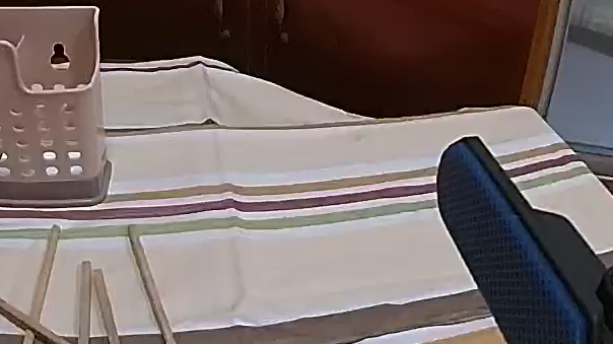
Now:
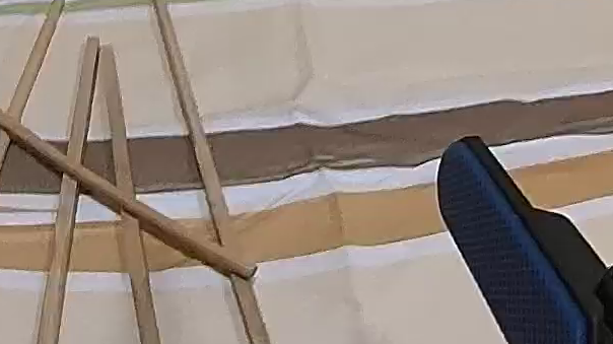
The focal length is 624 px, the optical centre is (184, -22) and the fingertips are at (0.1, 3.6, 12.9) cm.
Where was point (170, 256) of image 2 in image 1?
out of view
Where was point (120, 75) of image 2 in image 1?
[108, 290]
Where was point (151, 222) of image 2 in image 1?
out of view
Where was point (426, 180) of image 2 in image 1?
out of view
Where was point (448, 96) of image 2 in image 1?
[342, 303]
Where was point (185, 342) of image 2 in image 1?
out of view
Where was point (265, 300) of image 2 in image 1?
out of view
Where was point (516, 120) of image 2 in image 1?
[391, 318]
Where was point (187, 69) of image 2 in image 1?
[156, 286]
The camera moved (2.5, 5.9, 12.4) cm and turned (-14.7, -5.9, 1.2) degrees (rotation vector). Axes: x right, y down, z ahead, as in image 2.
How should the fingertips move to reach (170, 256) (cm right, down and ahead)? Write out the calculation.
Same point in image 1: out of view, so can't triangulate
Depth by eye ≈ 21.1 cm
Right of the camera ≈ -0.5 cm
Down from the camera ≈ 10.1 cm
Offset = (right, down, depth) - fingertips = (-0.5, 10.1, 21.1) - (0.1, 3.6, 12.9) = (-0.6, 6.5, 8.2) cm
Between the fingers? no
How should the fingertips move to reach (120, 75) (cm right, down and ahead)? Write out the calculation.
Same point in image 1: (108, 290)
Lens distortion: too large to triangulate
Depth by eye ≈ 29.4 cm
Right of the camera = (x - centre x) · depth / focal length = (120 - 184) · 29.4 / 624 = -3.0 cm
Down from the camera = (y - centre y) · depth / focal length = (75 - (-22)) · 29.4 / 624 = 4.6 cm
Offset = (right, down, depth) - fingertips = (-3.0, 4.6, 29.4) - (0.1, 3.6, 12.9) = (-3.1, 1.0, 16.5) cm
Between the fingers? no
